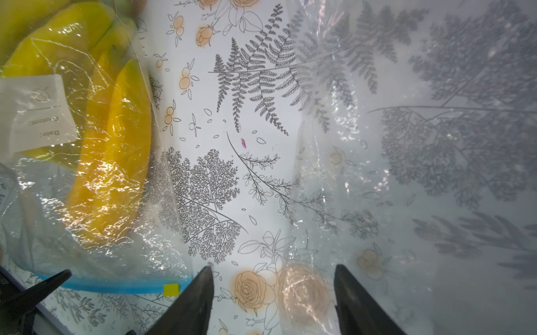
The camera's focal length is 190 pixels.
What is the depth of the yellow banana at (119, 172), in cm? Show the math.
Physical span ≈ 15.9 cm
Edges: (103, 243), (143, 76)
Apparent span = √((143 - 103)² + (243 - 76)²) = 172 px
Depth = focal length · physical span / apparent span = 190 · 15.9 / 172 = 17.6 cm
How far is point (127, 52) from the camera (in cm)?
19.9
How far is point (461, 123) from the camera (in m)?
0.109
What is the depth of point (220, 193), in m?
0.163
